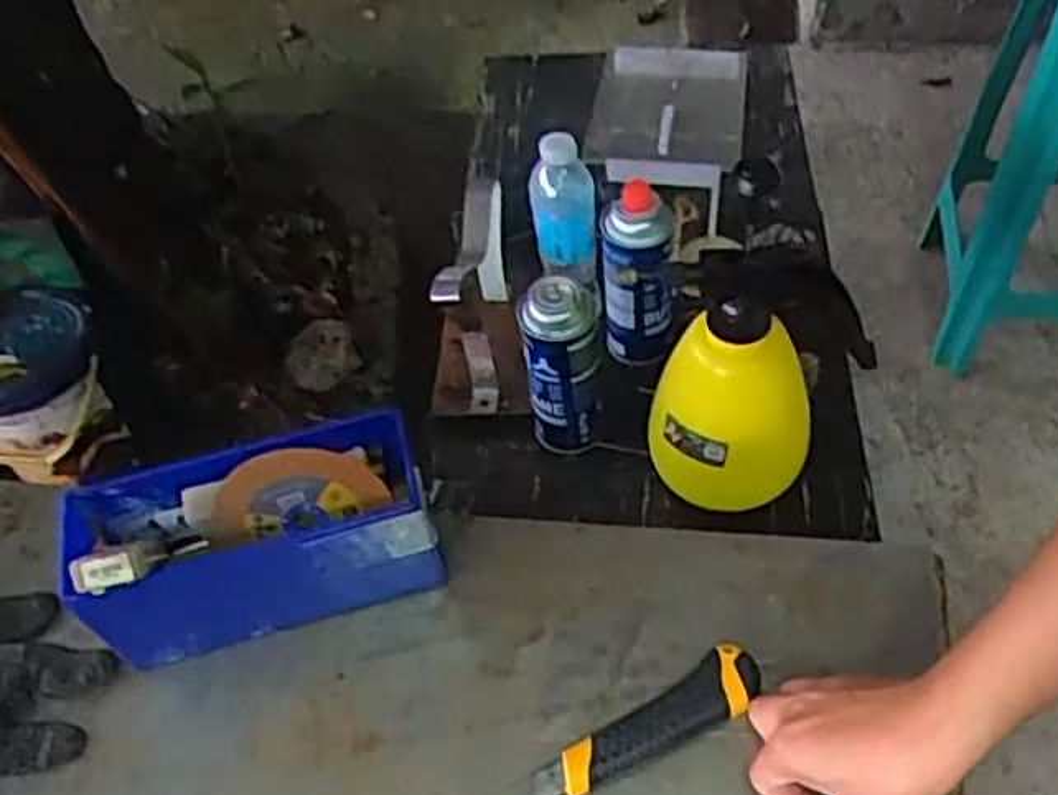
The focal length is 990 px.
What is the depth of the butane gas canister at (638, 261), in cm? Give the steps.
Edges: (638, 179), (636, 366)
Real span: about 17.7 cm
Span in the image = sqrt((638 - 636)^2 + (366 - 179)^2) = 187 px
Distance from the camera = focal length * real span / span in the image = 990 * 17.7 / 187 = 93.7 cm
